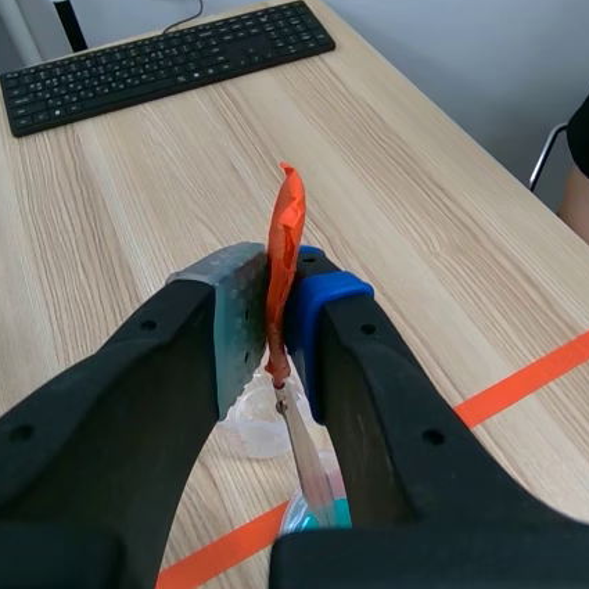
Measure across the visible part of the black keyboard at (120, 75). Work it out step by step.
Real span ≈ 41.6 cm
Edge pixels: (6, 106), (319, 23)
Span in pixels = √((319 − 6)² + (106 − 23)²) = 324 px
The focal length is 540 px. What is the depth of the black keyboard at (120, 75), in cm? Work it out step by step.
Depth = focal length × real span / span in pixels = 540 × 41.6 / 324 = 69.3 cm
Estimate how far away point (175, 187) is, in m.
0.583
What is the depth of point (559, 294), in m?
0.494
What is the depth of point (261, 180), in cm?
58.8
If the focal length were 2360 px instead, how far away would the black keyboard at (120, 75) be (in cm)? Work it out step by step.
Depth = focal length × real span / span in pixels = 2360 × 41.6 / 324 = 303.0 cm
